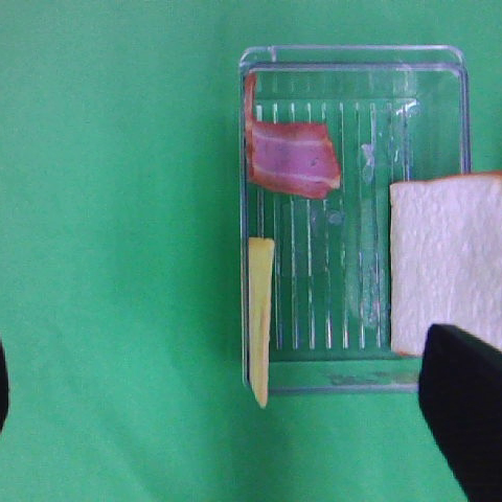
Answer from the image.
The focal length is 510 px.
In the photo, the green cloth @ x=61, y=141 appears, relative to the bacon @ x=291, y=157, more to the left.
The correct sideways move for the gripper to line up with the bread slice @ x=470, y=234 is to the right.
Vertical direction of the green cloth @ x=61, y=141 from the bread slice @ x=470, y=234 in the frame: up
For the bread slice @ x=470, y=234 versus the bacon @ x=291, y=157 in the camera frame, the vertical direction is down.
